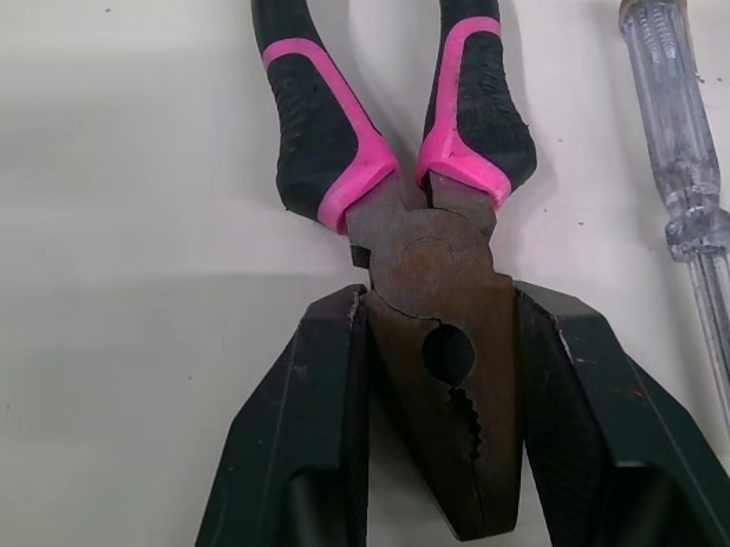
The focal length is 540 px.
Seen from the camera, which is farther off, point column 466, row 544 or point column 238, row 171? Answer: point column 238, row 171
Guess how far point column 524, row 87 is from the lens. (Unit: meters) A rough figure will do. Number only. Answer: 0.12
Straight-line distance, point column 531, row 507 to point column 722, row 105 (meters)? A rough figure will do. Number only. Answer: 0.10
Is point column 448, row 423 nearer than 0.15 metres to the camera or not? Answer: yes
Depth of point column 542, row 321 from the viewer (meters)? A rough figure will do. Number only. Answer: 0.08
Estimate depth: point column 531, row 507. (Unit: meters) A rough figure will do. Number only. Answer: 0.09
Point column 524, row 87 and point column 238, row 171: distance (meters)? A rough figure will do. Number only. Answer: 0.07
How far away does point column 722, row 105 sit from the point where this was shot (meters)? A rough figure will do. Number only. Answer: 0.12
